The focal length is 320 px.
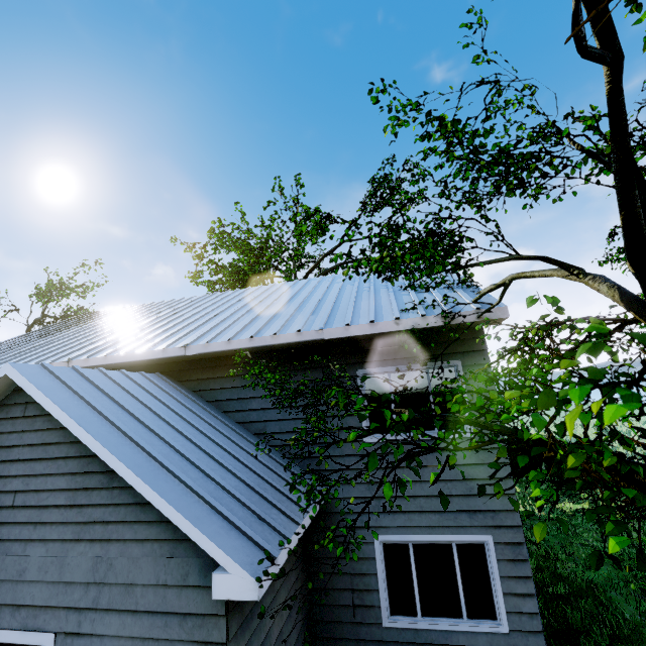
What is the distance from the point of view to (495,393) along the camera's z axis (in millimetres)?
1575

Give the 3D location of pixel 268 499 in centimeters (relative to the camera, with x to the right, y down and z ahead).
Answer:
(-76, 249, 457)

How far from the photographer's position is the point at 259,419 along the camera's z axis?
6781 millimetres

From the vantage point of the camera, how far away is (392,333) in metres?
6.24

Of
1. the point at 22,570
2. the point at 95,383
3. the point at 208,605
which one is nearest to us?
the point at 208,605

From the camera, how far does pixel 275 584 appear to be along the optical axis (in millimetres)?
4543

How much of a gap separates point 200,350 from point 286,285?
592 cm

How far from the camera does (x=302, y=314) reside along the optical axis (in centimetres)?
762

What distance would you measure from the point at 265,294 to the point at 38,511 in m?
7.94

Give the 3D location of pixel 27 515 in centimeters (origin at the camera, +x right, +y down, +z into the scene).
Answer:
(-376, 245, 412)

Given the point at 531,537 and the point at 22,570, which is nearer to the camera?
the point at 22,570

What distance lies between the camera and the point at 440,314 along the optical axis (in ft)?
19.2

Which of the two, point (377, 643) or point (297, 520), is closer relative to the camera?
point (297, 520)

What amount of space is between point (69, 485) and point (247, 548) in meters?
2.51

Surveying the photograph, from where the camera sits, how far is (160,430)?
4.83 m

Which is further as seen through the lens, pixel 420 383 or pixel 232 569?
pixel 420 383

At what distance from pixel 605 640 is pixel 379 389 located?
6175 mm

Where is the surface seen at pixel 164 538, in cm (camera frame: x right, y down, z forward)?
(-181, 245, 368)

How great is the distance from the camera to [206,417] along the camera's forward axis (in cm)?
626

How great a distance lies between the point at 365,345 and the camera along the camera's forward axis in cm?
663

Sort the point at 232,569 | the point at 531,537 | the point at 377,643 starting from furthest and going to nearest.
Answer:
the point at 531,537 → the point at 377,643 → the point at 232,569

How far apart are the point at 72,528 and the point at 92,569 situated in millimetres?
558

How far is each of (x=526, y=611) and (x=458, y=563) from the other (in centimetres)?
111
